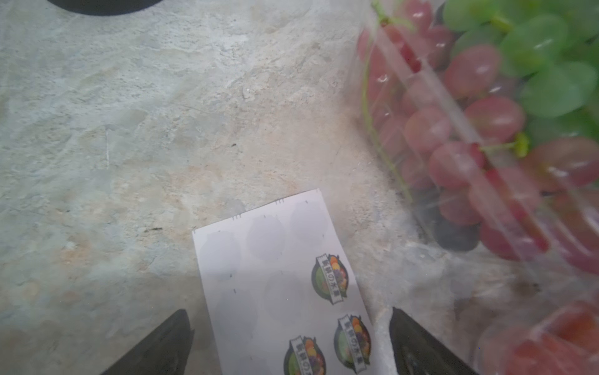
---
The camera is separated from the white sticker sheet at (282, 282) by 10.5 cm.
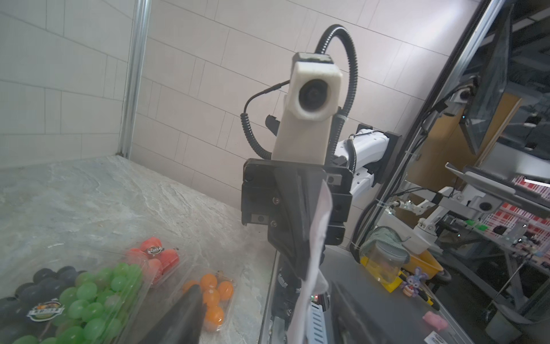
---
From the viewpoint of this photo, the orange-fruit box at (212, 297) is 32.9 cm away.
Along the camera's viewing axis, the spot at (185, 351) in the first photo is 8.7 cm out.
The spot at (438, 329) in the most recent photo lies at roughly 50.1 cm from the camera.
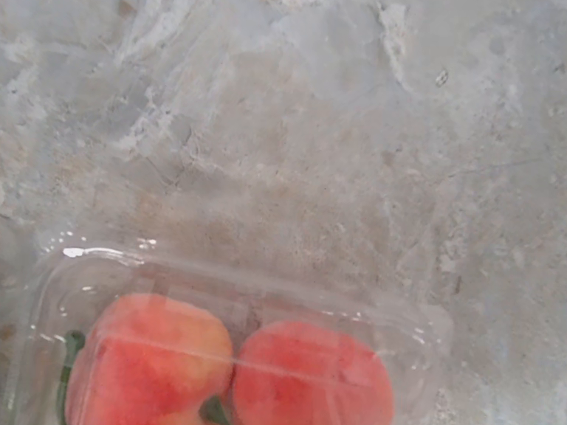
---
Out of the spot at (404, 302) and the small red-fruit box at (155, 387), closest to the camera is the small red-fruit box at (155, 387).
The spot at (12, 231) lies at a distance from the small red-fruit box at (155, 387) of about 6.6 cm.
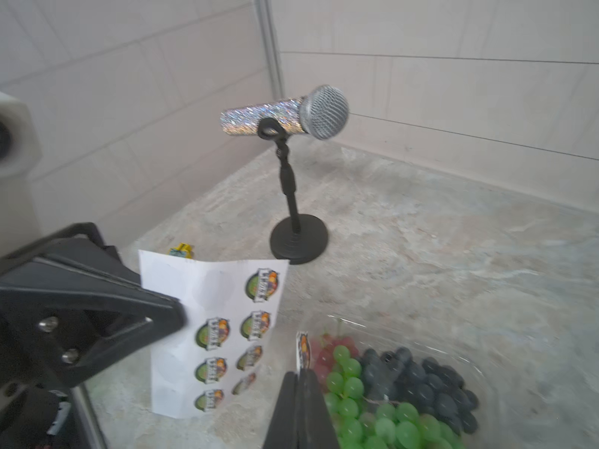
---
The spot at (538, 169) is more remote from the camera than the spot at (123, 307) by 34.0 cm.
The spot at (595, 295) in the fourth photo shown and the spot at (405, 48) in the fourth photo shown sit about 48.3 cm from each other.
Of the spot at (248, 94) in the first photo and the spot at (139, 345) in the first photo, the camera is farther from the spot at (248, 94) in the first photo.
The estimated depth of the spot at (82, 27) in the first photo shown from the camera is 13.7 cm.
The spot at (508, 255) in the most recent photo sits 40.2 cm from the camera.
